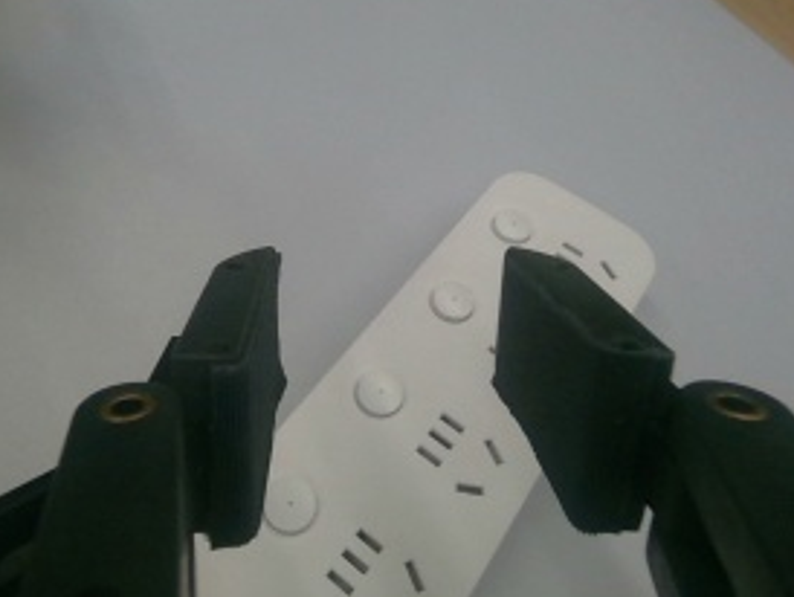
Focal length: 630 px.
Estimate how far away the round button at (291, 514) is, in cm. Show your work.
Actual size ~ 1.4 cm
Edges: (291, 479), (291, 534)
Size in the image = 534 - 479 = 55 px
Depth = focal length * actual size / size in the image = 630 * 1.4 / 55 = 16.0 cm
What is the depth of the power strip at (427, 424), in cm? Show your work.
Actual size ~ 6.6 cm
Edges: (336, 364), (527, 491)
Size in the image = sqrt((527 - 336)**2 + (491 - 364)**2) = 229 px
Depth = focal length * actual size / size in the image = 630 * 6.6 / 229 = 18.2 cm
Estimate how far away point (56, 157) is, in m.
0.273
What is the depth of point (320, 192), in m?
0.276
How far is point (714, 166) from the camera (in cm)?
30.7
